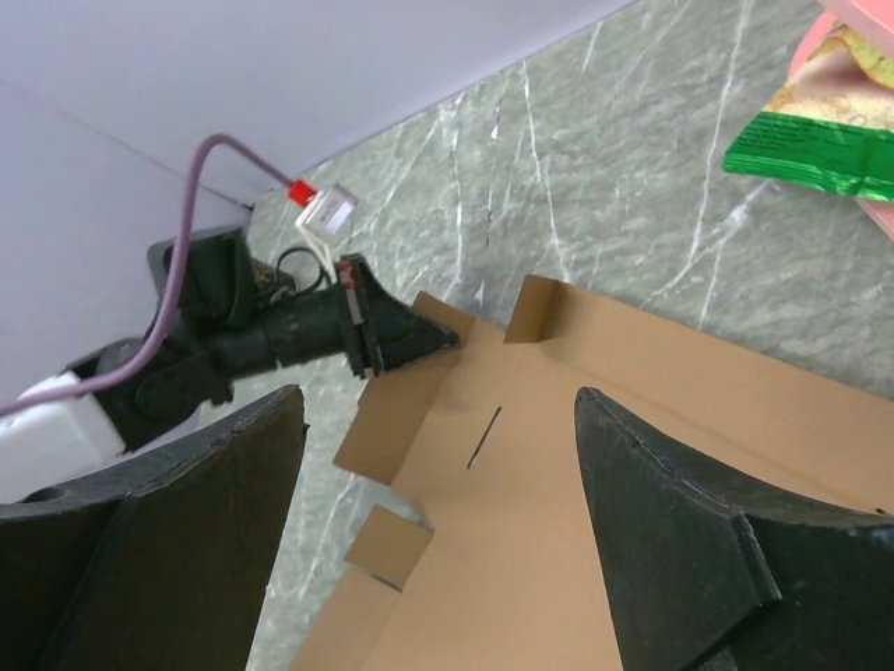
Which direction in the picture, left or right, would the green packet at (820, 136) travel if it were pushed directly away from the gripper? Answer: Right
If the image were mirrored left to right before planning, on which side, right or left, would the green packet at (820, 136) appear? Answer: Left
